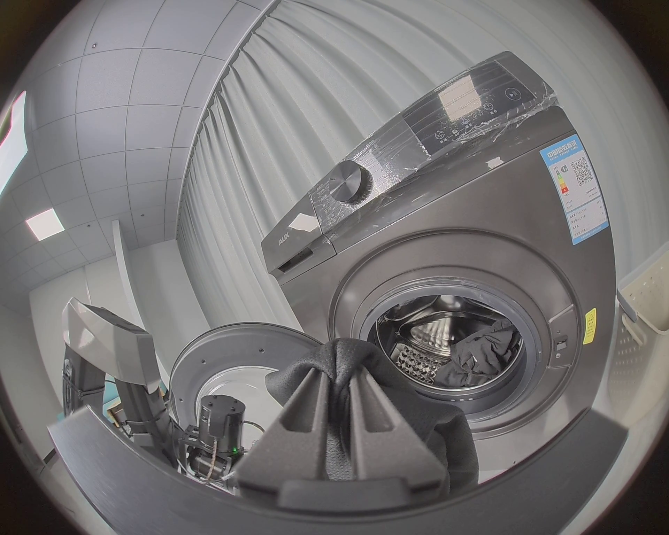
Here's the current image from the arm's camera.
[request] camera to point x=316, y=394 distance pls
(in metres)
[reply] 0.07
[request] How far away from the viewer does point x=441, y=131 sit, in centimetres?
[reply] 16
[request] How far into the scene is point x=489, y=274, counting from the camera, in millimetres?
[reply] 187
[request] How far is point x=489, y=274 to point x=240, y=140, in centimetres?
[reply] 169
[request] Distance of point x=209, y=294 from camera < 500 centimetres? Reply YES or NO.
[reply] YES
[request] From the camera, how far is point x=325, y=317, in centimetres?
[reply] 38
